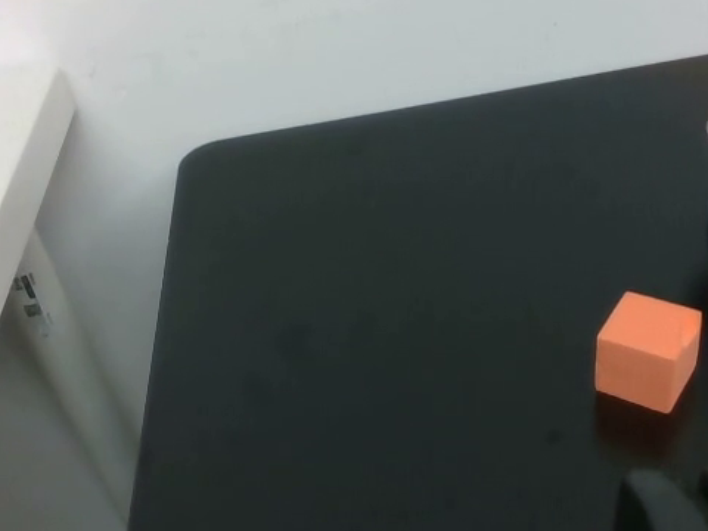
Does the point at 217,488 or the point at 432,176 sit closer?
the point at 217,488

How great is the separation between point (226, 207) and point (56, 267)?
0.26m

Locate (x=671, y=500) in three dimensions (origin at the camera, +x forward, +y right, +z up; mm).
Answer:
(101, 36, -27)

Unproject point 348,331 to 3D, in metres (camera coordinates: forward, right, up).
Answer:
(0.533, -0.003, -0.039)

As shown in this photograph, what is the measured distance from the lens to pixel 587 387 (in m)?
0.47

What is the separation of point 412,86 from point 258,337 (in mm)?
300

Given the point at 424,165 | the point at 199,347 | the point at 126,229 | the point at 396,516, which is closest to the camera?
the point at 396,516

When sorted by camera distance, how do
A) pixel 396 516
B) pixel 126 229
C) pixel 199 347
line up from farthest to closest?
pixel 126 229 → pixel 199 347 → pixel 396 516

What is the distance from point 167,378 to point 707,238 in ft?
1.10

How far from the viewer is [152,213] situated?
2.650 feet

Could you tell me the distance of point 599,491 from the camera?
41.8cm

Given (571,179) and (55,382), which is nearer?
(571,179)

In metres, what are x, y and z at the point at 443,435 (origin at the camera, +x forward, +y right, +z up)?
(0.458, 0.046, -0.088)

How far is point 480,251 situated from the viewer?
0.58 metres

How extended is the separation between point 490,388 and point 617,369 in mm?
66

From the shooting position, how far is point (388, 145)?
700 millimetres

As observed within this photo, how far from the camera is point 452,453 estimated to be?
448 mm

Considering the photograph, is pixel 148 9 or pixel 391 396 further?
pixel 148 9

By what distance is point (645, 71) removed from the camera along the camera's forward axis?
73.0 cm

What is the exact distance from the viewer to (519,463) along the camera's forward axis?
17.23 inches

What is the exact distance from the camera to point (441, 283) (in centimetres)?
55.6

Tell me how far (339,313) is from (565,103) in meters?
0.28

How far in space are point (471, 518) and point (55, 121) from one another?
0.44 metres
